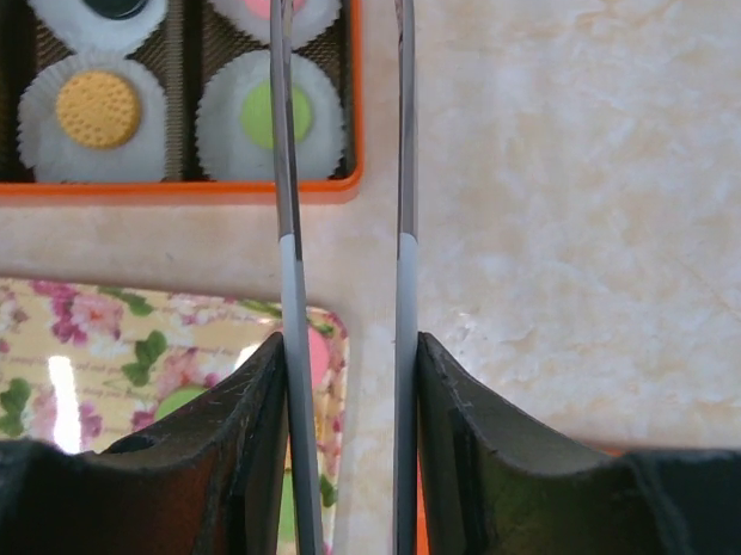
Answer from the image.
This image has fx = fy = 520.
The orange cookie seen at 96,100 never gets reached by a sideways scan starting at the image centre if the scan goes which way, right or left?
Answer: Right.
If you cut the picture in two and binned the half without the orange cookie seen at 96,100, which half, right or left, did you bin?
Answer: Right.
